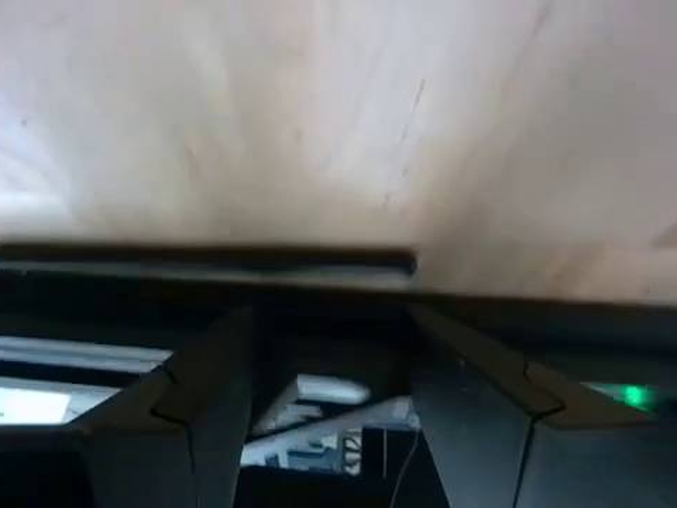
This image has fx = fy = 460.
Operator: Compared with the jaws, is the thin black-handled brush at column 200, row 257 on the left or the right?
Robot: Left
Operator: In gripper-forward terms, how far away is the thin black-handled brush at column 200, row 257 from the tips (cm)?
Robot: 1.5 centimeters
